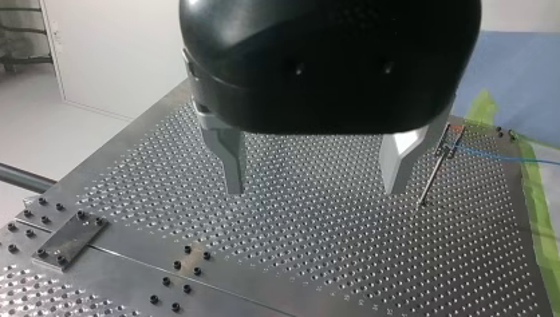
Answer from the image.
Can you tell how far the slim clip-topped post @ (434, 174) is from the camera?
Roughly 69.9 cm from the viewpoint.

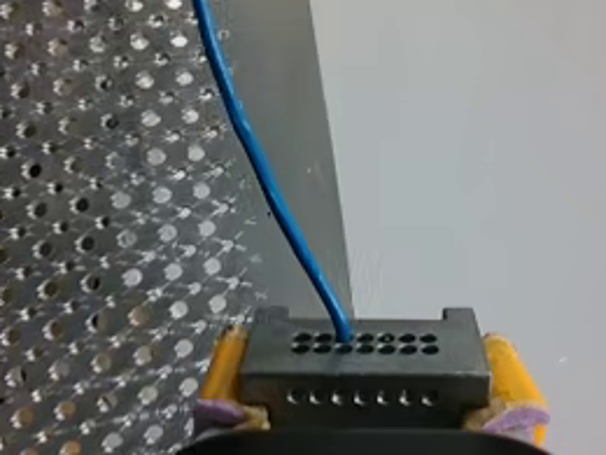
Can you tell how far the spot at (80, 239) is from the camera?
Roughly 36.4 cm from the viewpoint.

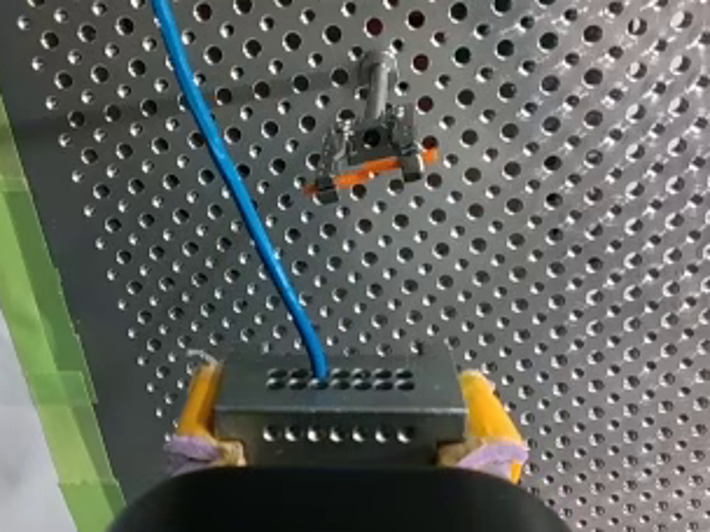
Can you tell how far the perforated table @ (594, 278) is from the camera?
Roughly 39.3 cm from the viewpoint.

